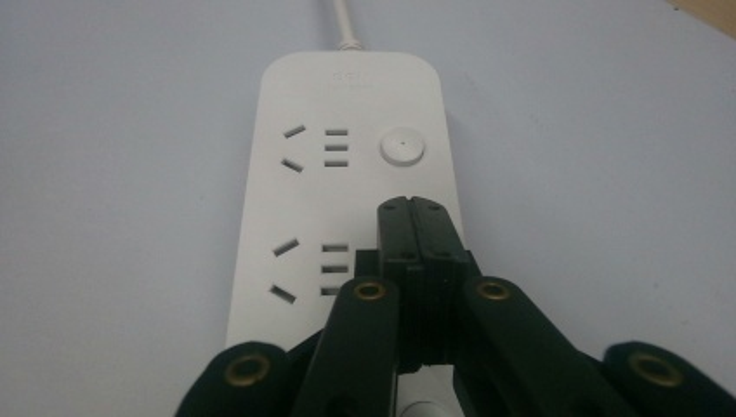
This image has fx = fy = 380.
### Which is closer to the camera if you compare the spot at <672, 129> and the spot at <486, 315>?
the spot at <486, 315>

### what depth is the spot at <507, 247> at
14.7 cm

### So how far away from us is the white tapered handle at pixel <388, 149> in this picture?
not visible

### What's the range from the camera to the strip at pixel <304, 191>?
11.9 cm

